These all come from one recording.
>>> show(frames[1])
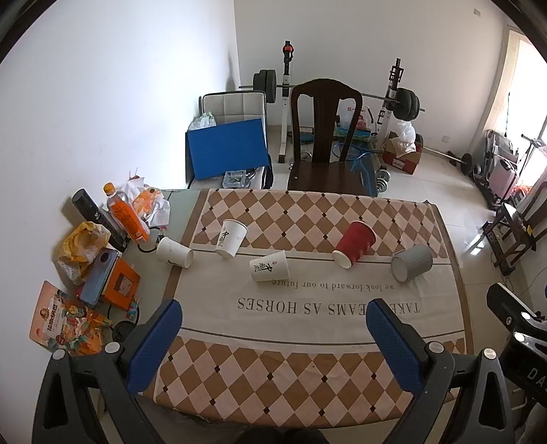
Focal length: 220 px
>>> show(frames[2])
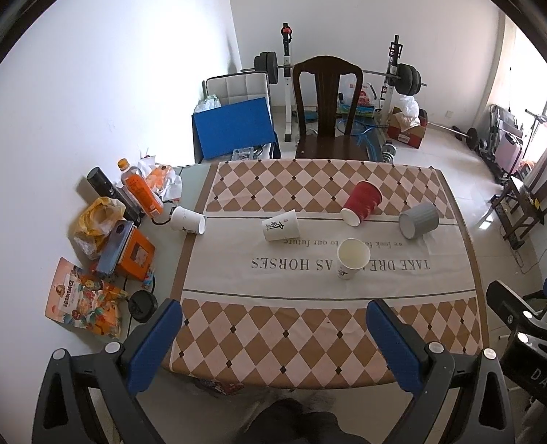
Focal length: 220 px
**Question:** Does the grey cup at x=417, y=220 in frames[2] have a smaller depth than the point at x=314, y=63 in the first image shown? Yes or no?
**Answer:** yes

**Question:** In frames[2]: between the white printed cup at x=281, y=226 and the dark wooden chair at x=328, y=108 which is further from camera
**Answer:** the dark wooden chair

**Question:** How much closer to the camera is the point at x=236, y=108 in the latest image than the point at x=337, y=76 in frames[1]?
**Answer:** 636 millimetres

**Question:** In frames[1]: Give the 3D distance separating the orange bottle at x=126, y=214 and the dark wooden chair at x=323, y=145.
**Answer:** ~1135 millimetres

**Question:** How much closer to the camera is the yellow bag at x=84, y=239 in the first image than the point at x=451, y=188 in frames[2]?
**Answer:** 1098 millimetres

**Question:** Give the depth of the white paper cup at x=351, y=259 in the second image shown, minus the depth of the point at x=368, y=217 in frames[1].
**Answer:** -203 millimetres

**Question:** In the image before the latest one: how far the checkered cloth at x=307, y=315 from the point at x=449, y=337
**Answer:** ~420 millimetres

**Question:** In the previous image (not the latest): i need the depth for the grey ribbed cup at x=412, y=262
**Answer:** ~478 millimetres

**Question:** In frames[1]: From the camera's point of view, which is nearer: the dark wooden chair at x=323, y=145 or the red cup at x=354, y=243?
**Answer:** the red cup

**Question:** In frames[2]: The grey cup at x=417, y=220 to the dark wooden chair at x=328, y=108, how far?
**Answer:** ~986 millimetres

